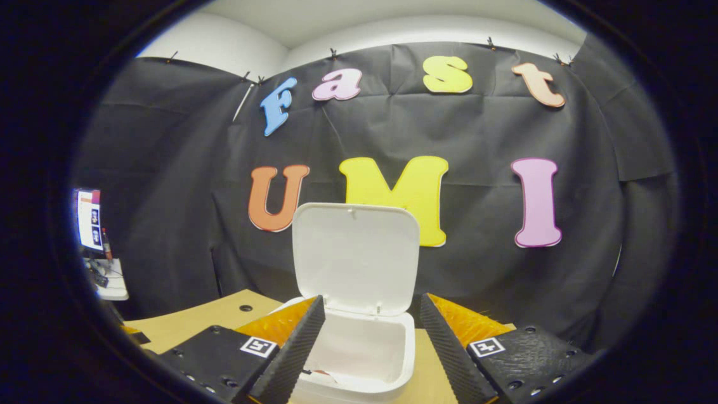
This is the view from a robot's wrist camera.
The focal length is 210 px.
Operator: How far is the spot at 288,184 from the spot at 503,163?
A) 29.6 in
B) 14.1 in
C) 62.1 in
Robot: A
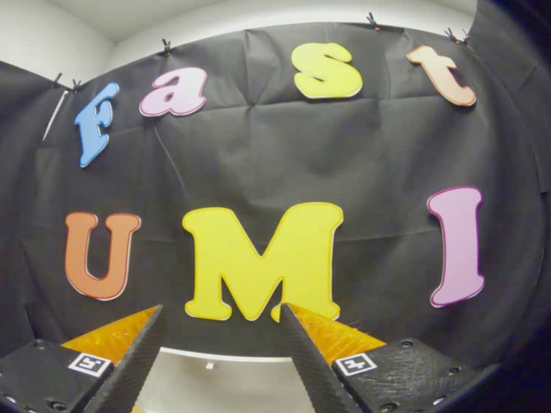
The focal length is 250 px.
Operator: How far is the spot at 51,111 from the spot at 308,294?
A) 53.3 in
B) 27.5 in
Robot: A
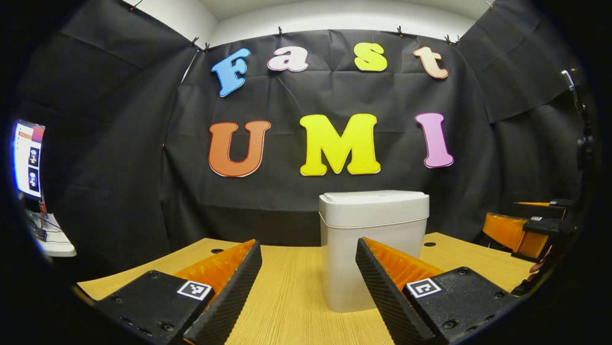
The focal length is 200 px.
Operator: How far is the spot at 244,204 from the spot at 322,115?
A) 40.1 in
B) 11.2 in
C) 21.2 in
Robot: C
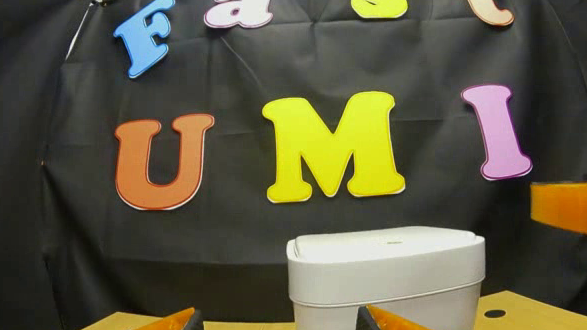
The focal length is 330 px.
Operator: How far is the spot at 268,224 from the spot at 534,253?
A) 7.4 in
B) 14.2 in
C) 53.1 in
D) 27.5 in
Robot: D
